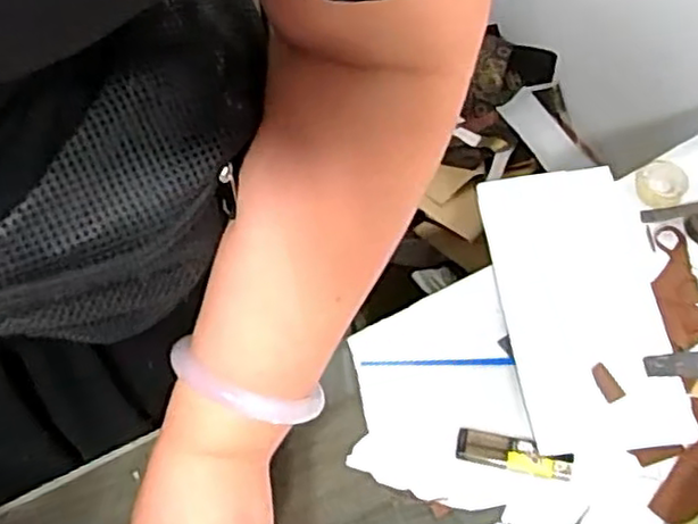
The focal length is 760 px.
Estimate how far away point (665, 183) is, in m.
0.67
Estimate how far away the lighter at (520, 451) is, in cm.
54.1
